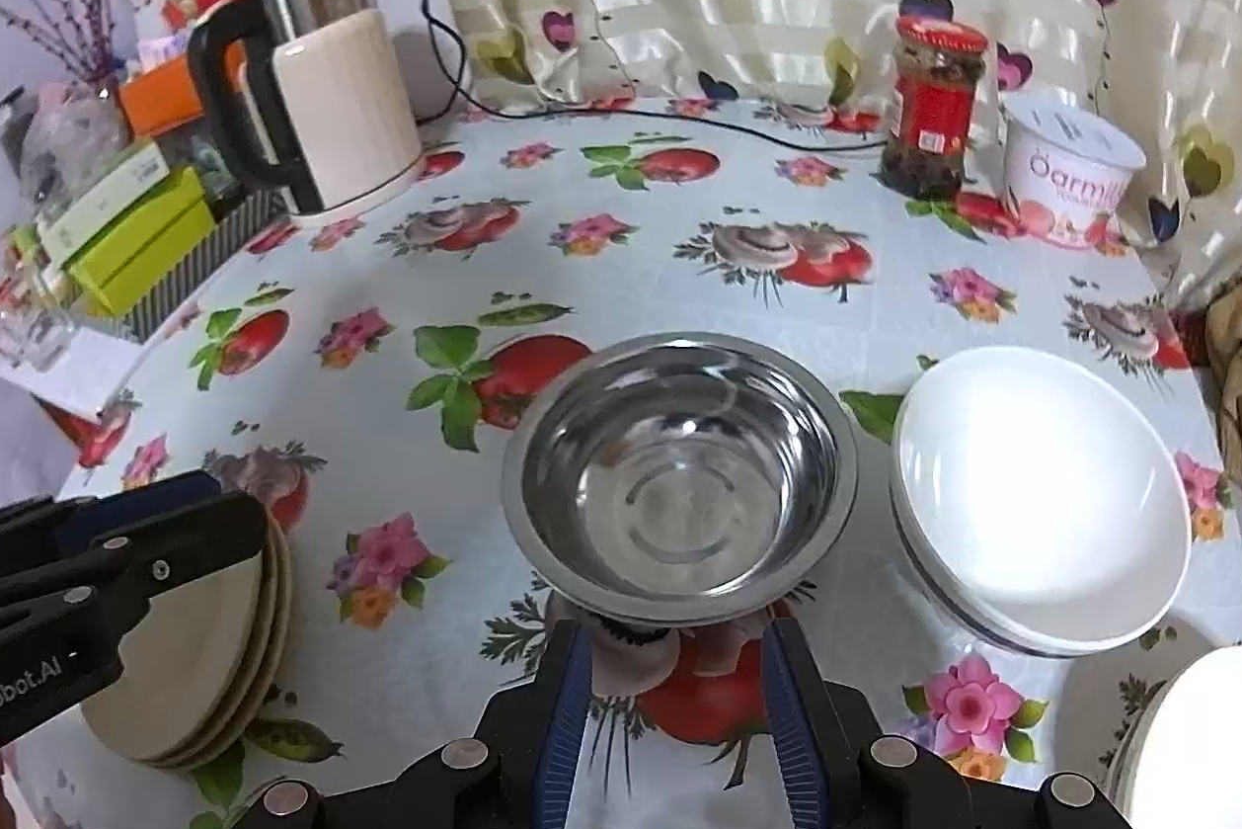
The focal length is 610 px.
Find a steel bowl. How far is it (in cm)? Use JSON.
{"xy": [679, 478], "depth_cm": 25.7}
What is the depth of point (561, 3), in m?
0.460
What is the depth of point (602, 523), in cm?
24.7
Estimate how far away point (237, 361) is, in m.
0.345
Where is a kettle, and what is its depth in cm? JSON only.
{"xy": [328, 113], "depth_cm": 37.2}
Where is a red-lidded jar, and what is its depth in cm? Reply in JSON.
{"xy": [943, 54], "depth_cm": 29.1}
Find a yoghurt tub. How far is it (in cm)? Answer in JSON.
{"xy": [1068, 166], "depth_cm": 29.9}
